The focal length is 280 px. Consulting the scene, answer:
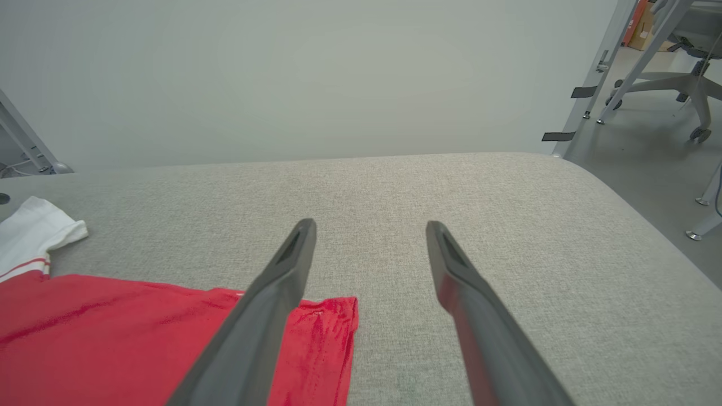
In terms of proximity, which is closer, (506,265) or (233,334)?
(233,334)

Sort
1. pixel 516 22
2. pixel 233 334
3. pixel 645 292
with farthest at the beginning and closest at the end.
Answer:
pixel 516 22 → pixel 645 292 → pixel 233 334

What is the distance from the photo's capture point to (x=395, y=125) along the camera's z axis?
56.0cm

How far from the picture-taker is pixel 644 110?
137.5 centimetres

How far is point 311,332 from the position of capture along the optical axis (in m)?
0.187

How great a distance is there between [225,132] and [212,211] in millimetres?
345

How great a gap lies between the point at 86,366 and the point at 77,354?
13 mm

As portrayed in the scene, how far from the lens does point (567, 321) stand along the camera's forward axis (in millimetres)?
197

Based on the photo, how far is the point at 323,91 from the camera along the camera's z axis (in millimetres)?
517

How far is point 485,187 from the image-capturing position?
12.74 inches

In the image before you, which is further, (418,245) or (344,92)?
(344,92)

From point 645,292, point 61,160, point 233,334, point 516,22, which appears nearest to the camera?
point 233,334

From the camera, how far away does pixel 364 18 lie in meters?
0.439

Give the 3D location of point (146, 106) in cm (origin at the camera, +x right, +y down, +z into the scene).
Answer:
(-43.2, -18.9, 54.7)

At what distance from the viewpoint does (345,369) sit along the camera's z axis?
17.2cm

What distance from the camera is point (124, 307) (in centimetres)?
19.9

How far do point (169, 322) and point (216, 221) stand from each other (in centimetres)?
11.0

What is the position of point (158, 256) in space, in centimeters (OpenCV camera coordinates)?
(-18.4, 5.1, 24.8)

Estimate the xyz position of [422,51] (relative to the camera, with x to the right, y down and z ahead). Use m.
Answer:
(0.106, -0.254, 0.469)

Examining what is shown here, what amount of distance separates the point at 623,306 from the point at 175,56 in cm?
69.0

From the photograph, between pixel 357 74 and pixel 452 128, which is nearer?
pixel 357 74

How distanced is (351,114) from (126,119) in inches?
18.84

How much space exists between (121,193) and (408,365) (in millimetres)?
379
